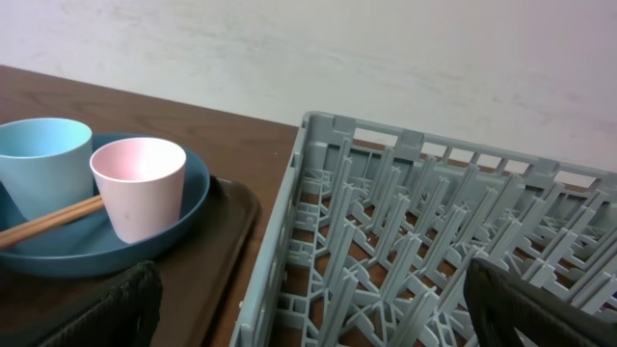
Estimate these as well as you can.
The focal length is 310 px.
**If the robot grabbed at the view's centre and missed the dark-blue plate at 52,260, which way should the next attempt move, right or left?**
left

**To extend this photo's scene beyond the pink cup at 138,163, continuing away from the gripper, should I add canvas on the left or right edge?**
left

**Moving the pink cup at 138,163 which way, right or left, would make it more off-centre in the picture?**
left

